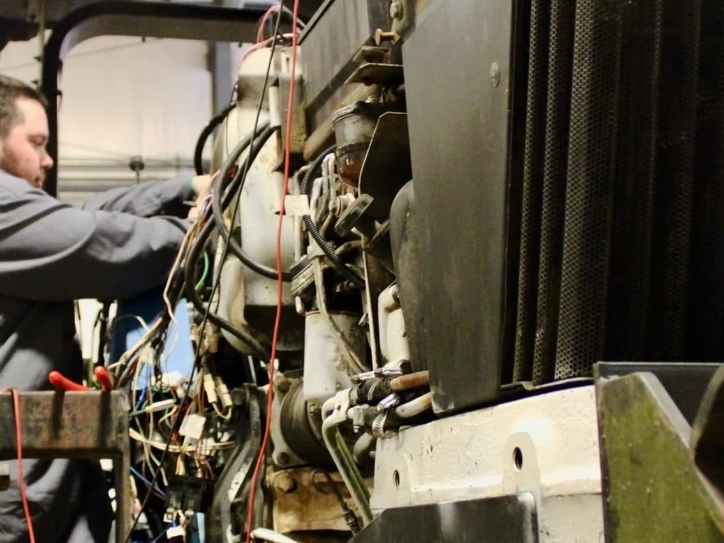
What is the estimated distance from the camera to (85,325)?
392cm

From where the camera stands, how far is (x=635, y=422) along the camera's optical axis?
1.01 metres

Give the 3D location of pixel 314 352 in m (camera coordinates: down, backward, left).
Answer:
(0.13, -1.97, 0.08)

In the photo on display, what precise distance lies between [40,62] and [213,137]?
0.65 metres

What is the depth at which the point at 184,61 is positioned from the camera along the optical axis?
37.9 ft

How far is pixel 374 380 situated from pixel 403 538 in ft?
0.83

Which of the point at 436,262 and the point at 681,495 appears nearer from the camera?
the point at 681,495

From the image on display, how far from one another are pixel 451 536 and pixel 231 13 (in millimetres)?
2376

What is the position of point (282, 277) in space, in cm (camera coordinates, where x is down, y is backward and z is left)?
(1, -214, 14)

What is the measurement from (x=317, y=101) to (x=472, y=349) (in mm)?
787

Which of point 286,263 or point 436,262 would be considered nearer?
point 436,262

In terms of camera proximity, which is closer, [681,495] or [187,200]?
[681,495]

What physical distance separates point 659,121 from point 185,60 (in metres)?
10.7

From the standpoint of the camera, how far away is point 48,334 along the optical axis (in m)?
2.82

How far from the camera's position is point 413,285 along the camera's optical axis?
1519 mm

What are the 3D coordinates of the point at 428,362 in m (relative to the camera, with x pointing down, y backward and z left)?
(0.11, -1.46, -0.08)

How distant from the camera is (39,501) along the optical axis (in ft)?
8.58

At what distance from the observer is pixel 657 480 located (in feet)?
3.23

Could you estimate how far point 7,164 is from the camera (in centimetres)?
313

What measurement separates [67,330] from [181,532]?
60cm

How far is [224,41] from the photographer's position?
3443 mm

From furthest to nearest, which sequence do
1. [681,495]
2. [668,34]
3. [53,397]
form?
[53,397], [668,34], [681,495]

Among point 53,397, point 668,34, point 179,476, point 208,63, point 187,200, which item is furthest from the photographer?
point 208,63
